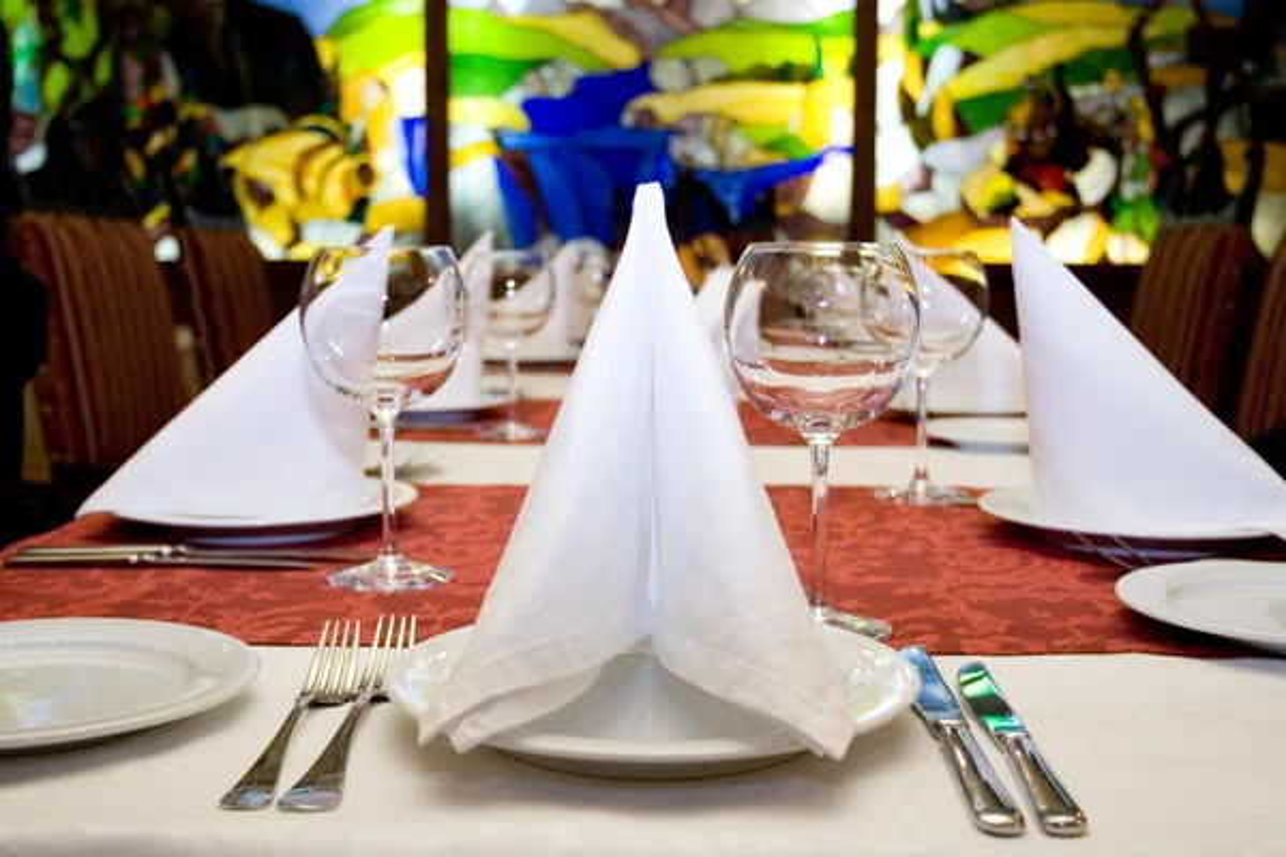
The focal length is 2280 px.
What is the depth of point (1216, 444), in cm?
155.9
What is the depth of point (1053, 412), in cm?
158.5
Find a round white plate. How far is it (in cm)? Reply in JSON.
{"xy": [663, 714], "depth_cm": 110.6}
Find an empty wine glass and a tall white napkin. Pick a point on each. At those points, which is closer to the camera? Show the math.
Empty wine glass: at (824, 356), depth ~ 135.7 cm
Tall white napkin: at (644, 536), depth ~ 113.0 cm
Depths: 113.0 < 135.7
Closer: tall white napkin
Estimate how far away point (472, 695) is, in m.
1.041
